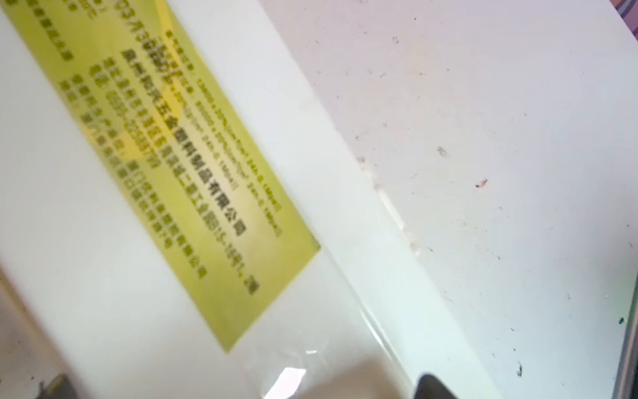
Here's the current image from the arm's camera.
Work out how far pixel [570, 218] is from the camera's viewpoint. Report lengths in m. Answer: I'd say 0.348 meters.
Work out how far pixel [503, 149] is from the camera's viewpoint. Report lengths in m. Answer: I'd say 0.320 meters.
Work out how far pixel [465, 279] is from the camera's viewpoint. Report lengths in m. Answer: I'd say 0.273 meters.
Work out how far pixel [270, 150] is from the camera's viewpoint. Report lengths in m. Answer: I'd say 0.119 meters.
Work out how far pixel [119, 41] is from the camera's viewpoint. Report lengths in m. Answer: I'd say 0.085 meters.
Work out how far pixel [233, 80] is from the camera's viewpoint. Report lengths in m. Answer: I'd say 0.111 meters.
